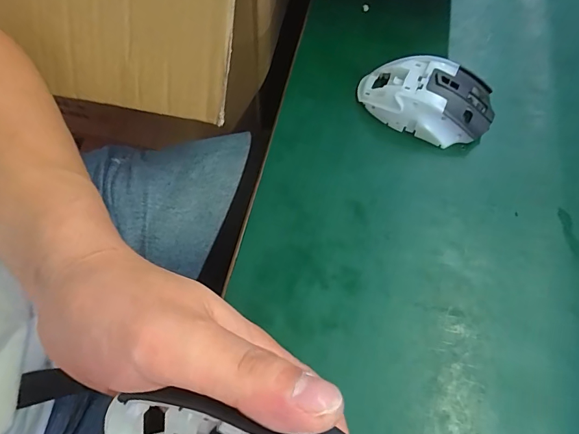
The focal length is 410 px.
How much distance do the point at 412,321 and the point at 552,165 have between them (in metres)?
0.186

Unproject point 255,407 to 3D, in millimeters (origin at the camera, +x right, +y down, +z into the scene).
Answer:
(-11, 62, 134)

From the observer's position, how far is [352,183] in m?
0.346

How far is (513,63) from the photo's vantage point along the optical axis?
1.281 feet

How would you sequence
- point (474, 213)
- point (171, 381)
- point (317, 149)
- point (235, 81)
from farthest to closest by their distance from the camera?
1. point (235, 81)
2. point (317, 149)
3. point (474, 213)
4. point (171, 381)

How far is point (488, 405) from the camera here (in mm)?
268

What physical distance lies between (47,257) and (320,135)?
0.815 feet

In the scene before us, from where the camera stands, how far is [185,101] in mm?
339

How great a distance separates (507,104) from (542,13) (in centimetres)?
12.8

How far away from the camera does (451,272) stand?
1.013 ft

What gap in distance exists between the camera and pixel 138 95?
34.6 centimetres

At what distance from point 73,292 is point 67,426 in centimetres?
25.2

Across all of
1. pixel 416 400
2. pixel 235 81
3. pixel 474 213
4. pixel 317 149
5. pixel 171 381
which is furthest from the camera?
pixel 235 81

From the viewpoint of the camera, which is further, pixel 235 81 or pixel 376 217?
pixel 235 81

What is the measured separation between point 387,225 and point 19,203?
0.246 m

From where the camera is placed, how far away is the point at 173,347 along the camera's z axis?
0.142 meters

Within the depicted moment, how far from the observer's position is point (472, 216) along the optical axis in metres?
0.326

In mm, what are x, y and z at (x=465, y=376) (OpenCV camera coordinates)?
(119, 108, 276)

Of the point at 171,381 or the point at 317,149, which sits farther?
the point at 317,149

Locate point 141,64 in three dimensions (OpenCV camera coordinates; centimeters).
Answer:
(-12.1, -12.5, 33.6)

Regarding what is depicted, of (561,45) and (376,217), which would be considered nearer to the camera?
(376,217)

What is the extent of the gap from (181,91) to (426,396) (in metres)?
0.294

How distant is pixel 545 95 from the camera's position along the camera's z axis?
1.230ft
